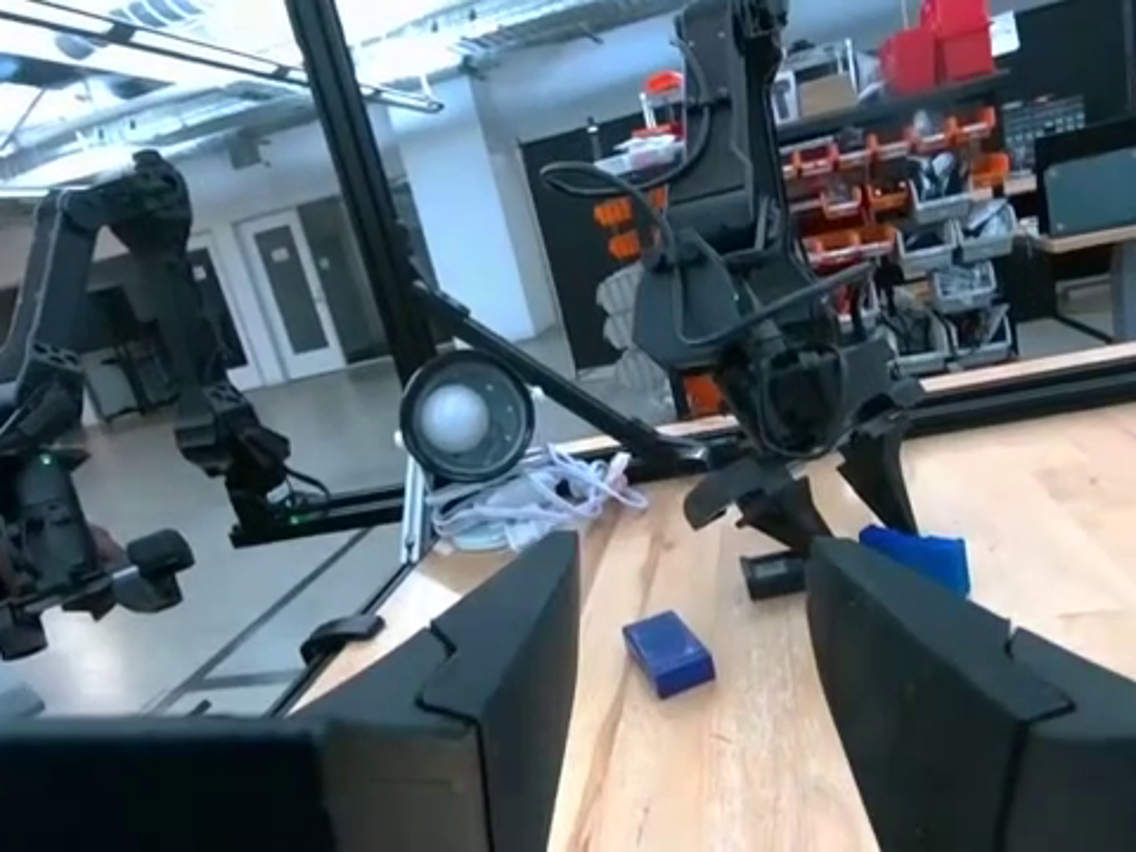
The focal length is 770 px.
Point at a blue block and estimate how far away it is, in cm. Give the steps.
Pixel: (668, 652)
Endpoints: (639, 664), (699, 640)
Size in pixels = √((699 − 639)² + (664 − 640)²) = 65 px
Physical size ≈ 3.6 cm
Distance = focal length × physical size / size in pixels = 770 × 3.6 / 65 = 42.6 cm
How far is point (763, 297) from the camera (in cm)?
44.4
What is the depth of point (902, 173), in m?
2.133
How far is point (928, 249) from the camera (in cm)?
211.8
